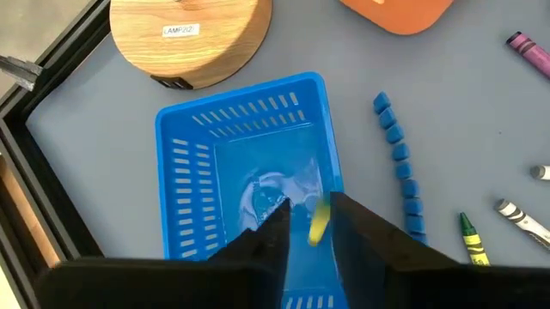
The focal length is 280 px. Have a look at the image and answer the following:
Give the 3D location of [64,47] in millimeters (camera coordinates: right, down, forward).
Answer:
(-210, -108, 270)

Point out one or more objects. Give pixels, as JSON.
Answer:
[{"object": "yellow crayon", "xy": [318, 225]}]

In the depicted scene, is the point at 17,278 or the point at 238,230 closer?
the point at 238,230

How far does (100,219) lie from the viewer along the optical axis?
0.254 m

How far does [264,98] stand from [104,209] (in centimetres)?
18.9

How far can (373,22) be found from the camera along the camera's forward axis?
0.216 metres

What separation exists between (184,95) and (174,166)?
8.7 cm

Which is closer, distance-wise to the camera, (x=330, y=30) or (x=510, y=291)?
(x=510, y=291)

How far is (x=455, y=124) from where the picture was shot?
0.631 ft

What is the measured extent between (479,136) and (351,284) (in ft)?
0.551

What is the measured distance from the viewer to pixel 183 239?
181 mm

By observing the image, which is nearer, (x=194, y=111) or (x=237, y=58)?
(x=194, y=111)

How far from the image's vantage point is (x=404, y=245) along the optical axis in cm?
6.5

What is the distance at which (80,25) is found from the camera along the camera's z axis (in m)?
0.269

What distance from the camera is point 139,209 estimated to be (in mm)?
245

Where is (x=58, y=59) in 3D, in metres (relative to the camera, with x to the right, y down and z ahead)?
(-0.215, -0.096, 0.271)

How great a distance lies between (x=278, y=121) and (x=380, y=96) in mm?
74

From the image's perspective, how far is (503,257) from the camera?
0.176 metres
